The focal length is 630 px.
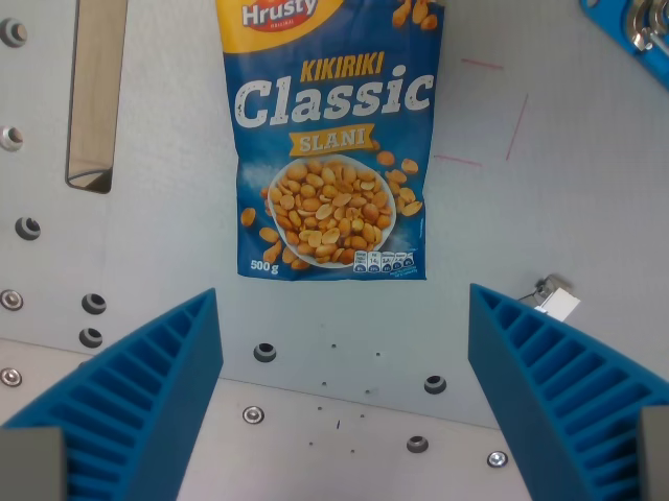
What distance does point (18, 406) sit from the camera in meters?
0.529

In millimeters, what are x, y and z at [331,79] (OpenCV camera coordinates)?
(-4, -109, 390)

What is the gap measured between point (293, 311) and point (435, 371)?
127mm

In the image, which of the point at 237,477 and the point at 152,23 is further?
the point at 237,477

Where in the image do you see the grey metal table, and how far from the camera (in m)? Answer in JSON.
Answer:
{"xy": [544, 209], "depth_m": 0.460}

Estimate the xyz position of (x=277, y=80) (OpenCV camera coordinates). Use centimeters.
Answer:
(-3.8, -11.0, 39.4)

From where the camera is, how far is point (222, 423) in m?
0.535

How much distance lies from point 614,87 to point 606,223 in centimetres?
9.9

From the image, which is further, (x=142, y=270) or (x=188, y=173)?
(x=142, y=270)

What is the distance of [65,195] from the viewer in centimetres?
45.4

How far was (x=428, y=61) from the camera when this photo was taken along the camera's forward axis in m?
0.384

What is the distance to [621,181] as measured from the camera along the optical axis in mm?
452

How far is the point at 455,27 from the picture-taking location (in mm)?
407

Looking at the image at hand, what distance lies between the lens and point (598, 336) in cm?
50.4

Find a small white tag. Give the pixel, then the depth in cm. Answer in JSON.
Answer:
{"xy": [557, 300], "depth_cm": 46.8}

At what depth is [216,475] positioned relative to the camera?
556 mm

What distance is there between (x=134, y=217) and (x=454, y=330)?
10.16 inches

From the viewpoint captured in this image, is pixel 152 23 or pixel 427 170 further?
pixel 427 170

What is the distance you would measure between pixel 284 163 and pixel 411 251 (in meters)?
0.109
